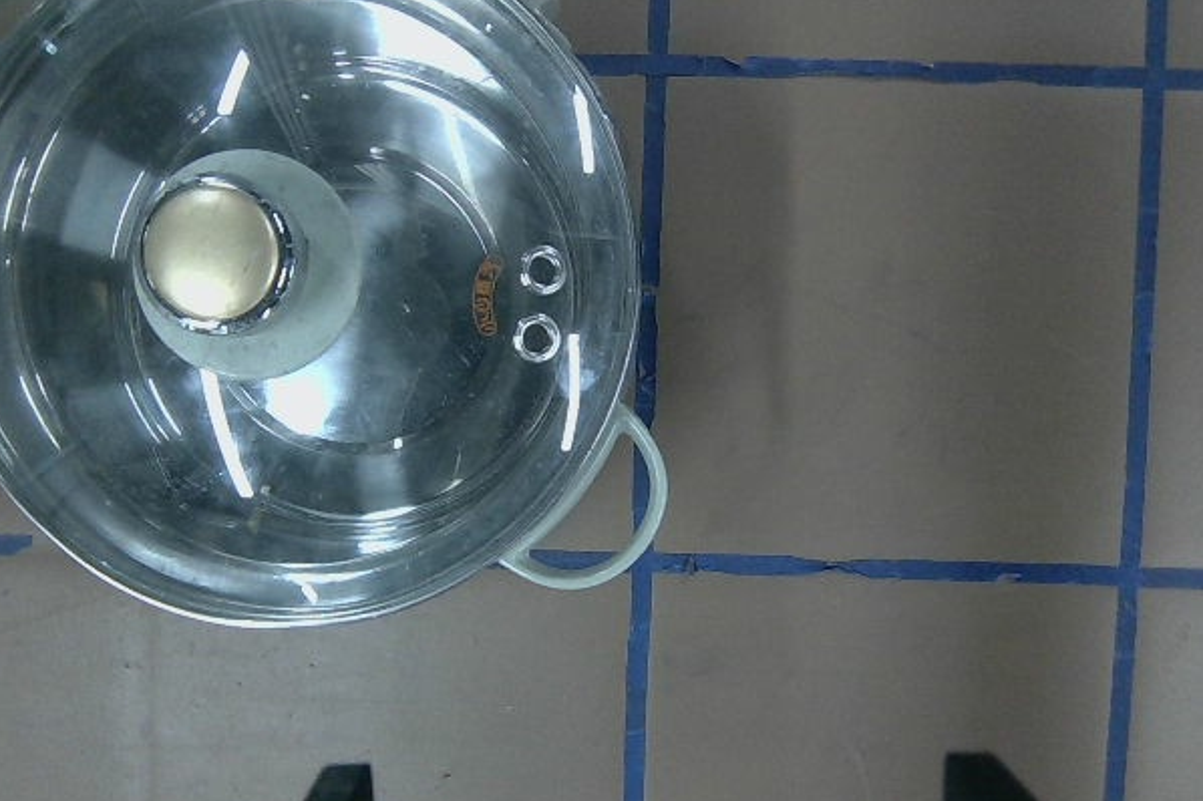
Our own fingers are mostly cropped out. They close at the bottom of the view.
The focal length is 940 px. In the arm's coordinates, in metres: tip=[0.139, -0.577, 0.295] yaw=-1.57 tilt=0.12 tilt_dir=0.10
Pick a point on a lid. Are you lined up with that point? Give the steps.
Lid: at (401, 361)
Going straight down, the gripper lands at: (618, 565)
Error right in the image ≈ -0.096 m
Error up in the image ≈ 0.098 m
Image right, in the arm's axes = (cos(yaw), sin(yaw)) = (cos(-1.57), sin(-1.57)) = (0.001, -1.000)
Image up, in the arm's axes = (-sin(yaw), cos(yaw)) = (1.000, 0.001)
Move = error right × image right + error up × image up = -0.096 × (0.001, -1.000) + 0.098 × (1.000, 0.001) = (0.098, 0.096) m
Goal = tip + move = (0.139, -0.577) + (0.098, 0.096) = (0.237, -0.481) m
Distance to move = √(0.098² + 0.096²) = 0.137 m
Lined up (within 0.02 m)? 0.137 ≥ 0.02, so no
